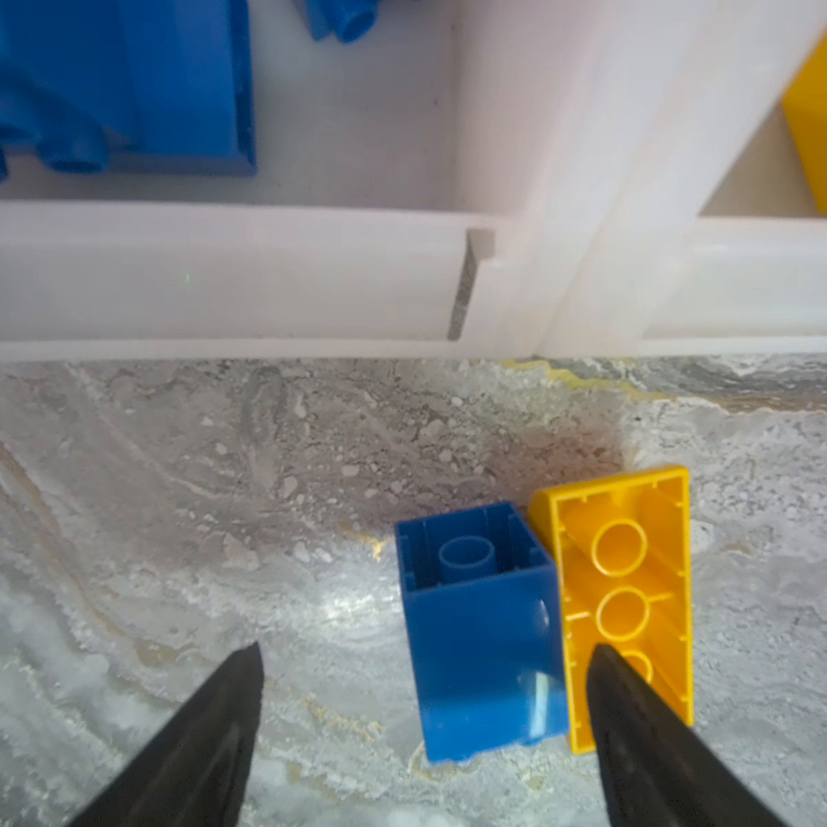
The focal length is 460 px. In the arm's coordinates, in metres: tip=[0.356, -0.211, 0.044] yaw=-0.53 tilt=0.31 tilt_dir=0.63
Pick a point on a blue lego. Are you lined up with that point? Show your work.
Blue lego: pixel (478, 573)
Going straight down, the gripper lands at: (425, 669)
Error right in the picture ≈ 0.012 m
Error up in the picture ≈ 0.017 m
Picture right, in the arm's axes = (cos(yaw), sin(yaw)) = (cos(-0.53), sin(-0.53)) = (0.863, -0.506)
Picture up, in the arm's axes = (-sin(yaw), cos(yaw)) = (0.506, 0.863)
Move = error right × picture right + error up × picture up = 0.012 × (0.863, -0.506) + 0.017 × (0.506, 0.863) = (0.019, 0.009) m
Target = tip + move = (0.356, -0.211) + (0.019, 0.009) = (0.375, -0.202) m
Length of the move = √(0.019² + 0.009²) = 0.021 m
Lined up (within 0.02 m)? 0.021 ≥ 0.02, so no
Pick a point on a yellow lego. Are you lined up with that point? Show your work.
Yellow lego: pixel (611, 526)
Going straight down, the gripper lands at: (425, 669)
Error right in the picture ≈ 0.045 m
Error up in the picture ≈ 0.023 m
Picture right, in the arm's axes = (cos(yaw), sin(yaw)) = (cos(-0.53), sin(-0.53)) = (0.863, -0.506)
Picture up, in the arm's axes = (-sin(yaw), cos(yaw)) = (0.506, 0.863)
Move = error right × picture right + error up × picture up = 0.045 × (0.863, -0.506) + 0.023 × (0.506, 0.863) = (0.050, -0.003) m
Target = tip + move = (0.356, -0.211) + (0.050, -0.003) = (0.406, -0.214) m
Length of the move = √(0.050² + (-0.003)²) = 0.050 m
Lined up (within 0.02 m)? 0.050 ≥ 0.02, so no
